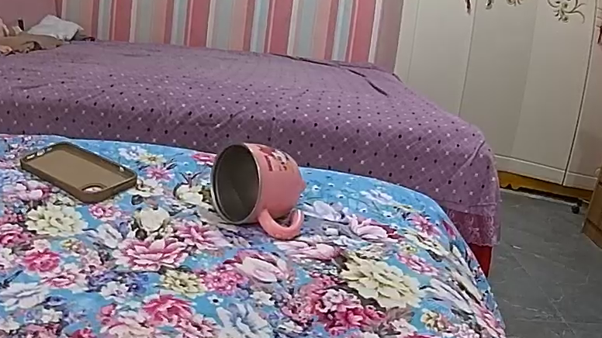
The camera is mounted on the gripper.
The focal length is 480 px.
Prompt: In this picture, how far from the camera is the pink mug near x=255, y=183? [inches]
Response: about 17.9 in

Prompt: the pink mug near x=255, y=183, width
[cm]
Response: about 9.1 cm

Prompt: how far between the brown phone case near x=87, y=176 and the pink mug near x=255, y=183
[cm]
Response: about 19.4 cm

